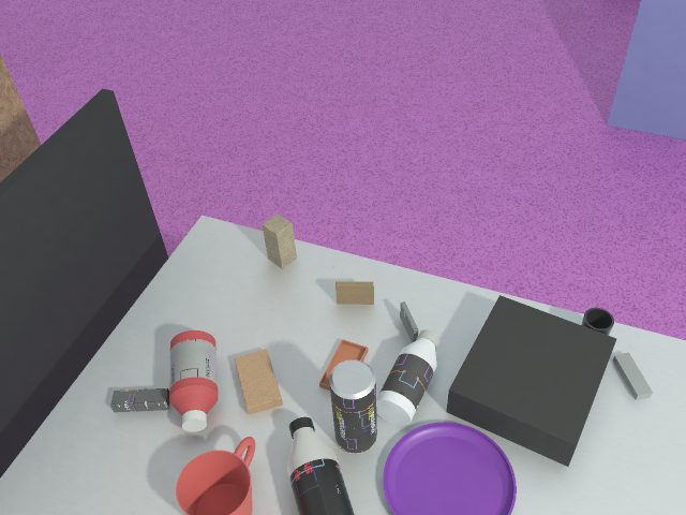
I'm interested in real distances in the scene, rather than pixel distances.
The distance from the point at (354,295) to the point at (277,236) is 14.4cm.
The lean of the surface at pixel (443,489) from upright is 90 deg.
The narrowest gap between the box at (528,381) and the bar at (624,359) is 0.8cm.
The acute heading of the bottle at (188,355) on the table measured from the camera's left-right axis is 81 deg.
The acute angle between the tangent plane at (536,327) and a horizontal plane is 0 deg.
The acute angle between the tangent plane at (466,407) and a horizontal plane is 90 deg.
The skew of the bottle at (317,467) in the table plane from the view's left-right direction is 74 deg.
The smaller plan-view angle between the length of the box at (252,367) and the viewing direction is 15 deg.
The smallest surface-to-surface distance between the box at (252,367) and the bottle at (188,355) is 2.4cm.
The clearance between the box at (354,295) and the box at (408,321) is 4.5cm.
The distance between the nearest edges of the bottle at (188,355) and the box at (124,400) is 0.8cm.
